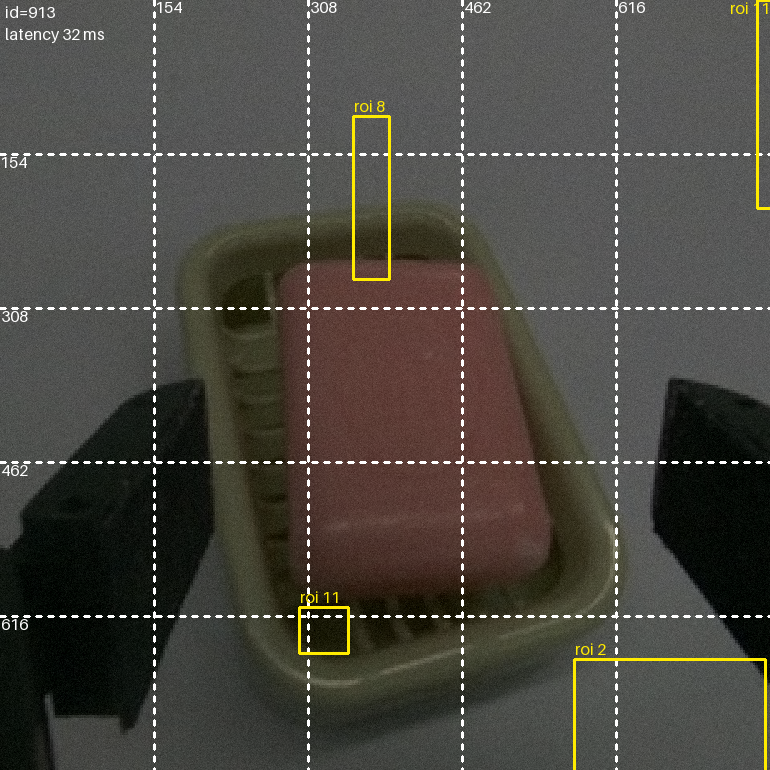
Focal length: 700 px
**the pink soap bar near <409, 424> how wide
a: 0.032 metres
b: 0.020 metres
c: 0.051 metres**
c

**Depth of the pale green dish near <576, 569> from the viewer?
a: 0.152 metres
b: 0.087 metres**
a

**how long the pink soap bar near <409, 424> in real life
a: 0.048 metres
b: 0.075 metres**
b

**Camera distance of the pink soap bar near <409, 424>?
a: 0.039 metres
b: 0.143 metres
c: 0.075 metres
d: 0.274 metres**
b

